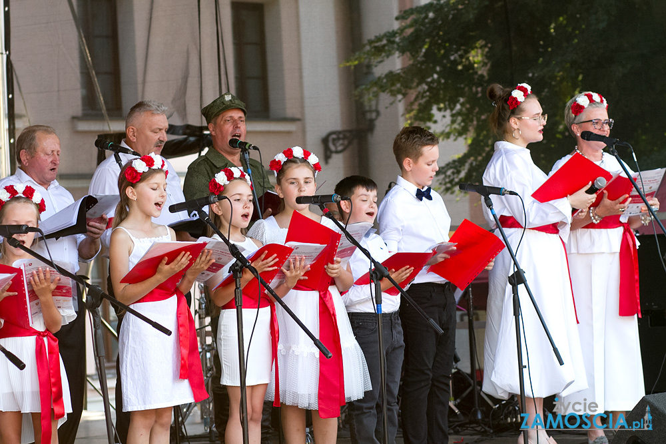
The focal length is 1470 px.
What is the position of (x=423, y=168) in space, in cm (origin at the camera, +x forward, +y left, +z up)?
(755, -47, 27)

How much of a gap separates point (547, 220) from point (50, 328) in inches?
99.6

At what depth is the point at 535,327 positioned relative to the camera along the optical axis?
7.39 m

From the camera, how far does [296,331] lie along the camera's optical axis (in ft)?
21.7

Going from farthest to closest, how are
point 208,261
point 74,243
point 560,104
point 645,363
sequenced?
point 560,104 > point 645,363 > point 74,243 > point 208,261

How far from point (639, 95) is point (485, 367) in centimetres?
356

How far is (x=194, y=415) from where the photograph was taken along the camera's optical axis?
11250 mm

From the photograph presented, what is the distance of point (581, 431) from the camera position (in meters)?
8.77

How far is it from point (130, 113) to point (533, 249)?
2.51 m

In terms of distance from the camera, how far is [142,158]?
646 centimetres

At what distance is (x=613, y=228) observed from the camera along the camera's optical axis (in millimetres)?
7977

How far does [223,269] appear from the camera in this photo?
6.85 meters

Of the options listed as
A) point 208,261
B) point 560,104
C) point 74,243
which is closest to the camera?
point 208,261

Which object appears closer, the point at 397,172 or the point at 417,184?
the point at 417,184

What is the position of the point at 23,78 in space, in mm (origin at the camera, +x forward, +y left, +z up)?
(9641, 2031, 940)

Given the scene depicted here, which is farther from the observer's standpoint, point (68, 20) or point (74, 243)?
point (68, 20)

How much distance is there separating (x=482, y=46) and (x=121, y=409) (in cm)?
451

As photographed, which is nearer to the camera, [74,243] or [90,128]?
[74,243]

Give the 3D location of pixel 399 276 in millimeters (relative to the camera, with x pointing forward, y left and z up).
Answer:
(6703, -303, -249)

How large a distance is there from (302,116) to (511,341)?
3.13 meters

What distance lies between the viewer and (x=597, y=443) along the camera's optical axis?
7625 mm

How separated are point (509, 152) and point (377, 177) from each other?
2.44 meters

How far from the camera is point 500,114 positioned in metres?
8.08
